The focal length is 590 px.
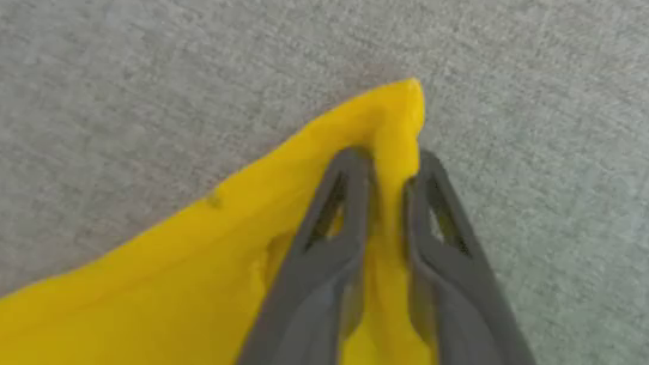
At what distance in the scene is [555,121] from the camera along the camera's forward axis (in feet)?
0.357

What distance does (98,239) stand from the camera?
0.109 meters

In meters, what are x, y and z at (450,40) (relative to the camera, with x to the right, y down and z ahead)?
(0.025, -0.027, 0.111)

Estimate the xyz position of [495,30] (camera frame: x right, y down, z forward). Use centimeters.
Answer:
(3.3, -2.9, 11.0)

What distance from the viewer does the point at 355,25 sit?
11.2cm

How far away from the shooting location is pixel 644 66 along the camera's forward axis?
0.109 meters

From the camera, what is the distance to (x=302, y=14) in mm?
112

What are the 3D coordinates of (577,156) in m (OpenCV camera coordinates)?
(0.048, -0.005, 0.109)

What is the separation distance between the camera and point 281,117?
0.114 metres

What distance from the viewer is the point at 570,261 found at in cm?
11.0

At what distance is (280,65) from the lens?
11.3 cm

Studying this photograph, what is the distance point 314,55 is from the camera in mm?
113
